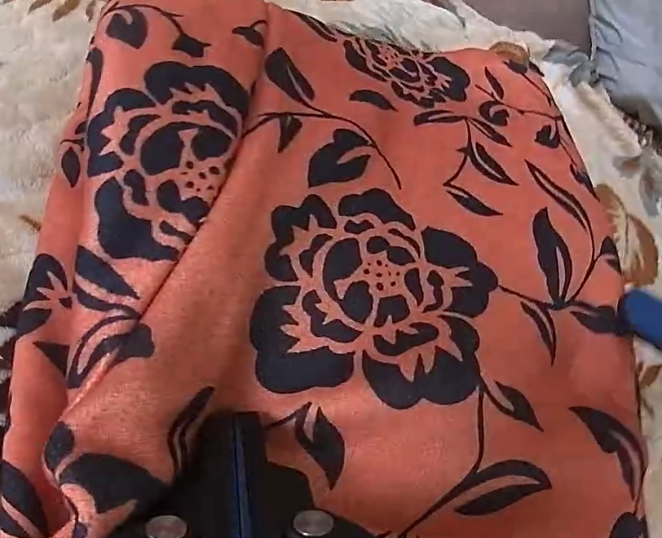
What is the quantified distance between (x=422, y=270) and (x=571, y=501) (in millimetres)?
92

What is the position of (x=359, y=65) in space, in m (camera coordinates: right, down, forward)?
(0.015, -0.085, 0.200)

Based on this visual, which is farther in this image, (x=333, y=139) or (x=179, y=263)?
(x=333, y=139)

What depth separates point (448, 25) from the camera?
464mm

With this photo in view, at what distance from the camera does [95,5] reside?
24.0 cm

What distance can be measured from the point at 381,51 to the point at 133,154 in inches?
5.83

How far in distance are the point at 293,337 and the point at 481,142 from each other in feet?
0.437

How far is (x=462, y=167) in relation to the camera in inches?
7.42

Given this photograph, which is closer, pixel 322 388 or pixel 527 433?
pixel 322 388

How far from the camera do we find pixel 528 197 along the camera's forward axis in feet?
0.644

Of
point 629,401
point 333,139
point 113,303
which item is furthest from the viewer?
point 629,401

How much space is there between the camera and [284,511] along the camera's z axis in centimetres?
8.4

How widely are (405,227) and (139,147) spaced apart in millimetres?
82

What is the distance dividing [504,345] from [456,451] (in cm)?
4.2

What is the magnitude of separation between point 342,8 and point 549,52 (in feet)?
0.981

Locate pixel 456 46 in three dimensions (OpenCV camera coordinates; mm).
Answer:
(129, -211, 441)

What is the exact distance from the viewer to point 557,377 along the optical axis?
0.164 m

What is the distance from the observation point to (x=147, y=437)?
0.085m

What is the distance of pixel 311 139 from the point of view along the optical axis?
0.152m

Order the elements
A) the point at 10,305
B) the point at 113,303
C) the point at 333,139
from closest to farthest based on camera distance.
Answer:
the point at 113,303 → the point at 10,305 → the point at 333,139

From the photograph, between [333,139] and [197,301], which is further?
[333,139]

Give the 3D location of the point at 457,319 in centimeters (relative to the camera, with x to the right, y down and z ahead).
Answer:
(3.9, 1.4, 14.8)

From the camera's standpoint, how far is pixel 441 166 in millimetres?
183
